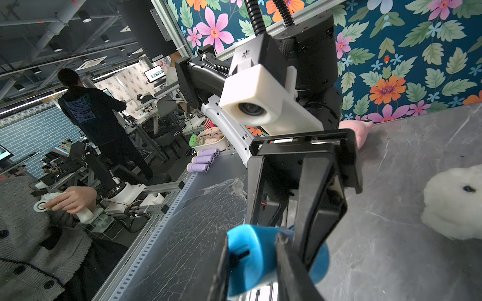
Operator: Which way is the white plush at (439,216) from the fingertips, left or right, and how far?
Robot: right by 12.3 in
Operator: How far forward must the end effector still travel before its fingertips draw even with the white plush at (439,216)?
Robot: 5.5 in
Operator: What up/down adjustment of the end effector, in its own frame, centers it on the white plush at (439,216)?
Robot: down by 5.2 in
